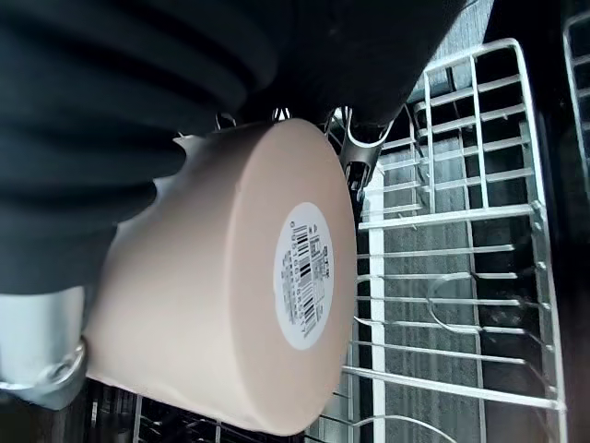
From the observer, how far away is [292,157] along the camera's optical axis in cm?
8.5

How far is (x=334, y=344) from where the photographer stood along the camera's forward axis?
0.108m

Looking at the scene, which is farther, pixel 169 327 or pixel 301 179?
pixel 301 179

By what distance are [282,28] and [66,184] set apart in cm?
4.8

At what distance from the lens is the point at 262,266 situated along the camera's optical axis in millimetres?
73

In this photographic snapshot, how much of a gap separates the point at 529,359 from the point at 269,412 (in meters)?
0.263

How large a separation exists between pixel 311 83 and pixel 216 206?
4.3 centimetres

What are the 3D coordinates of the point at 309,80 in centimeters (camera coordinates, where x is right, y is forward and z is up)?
(0.8, 7.7, 4.2)

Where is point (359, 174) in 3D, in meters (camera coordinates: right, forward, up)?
(0.037, 0.136, 0.030)

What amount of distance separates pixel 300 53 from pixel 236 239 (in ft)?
0.148

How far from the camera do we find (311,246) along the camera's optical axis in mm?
93

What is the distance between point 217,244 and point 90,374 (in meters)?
0.062

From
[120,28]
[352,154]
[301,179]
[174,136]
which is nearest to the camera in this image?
[120,28]

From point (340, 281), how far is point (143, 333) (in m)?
0.070

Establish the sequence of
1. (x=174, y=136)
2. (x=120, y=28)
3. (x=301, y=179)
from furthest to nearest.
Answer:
(x=301, y=179), (x=174, y=136), (x=120, y=28)

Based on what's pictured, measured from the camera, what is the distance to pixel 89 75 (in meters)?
0.042

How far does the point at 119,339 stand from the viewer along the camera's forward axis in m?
0.074

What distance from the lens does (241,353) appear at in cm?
6.8

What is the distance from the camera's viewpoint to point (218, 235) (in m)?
0.065

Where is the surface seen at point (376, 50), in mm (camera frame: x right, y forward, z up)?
(22, 66, 42)

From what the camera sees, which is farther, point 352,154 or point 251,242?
point 352,154

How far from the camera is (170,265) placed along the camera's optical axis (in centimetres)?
6.8

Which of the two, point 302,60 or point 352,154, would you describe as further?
point 352,154
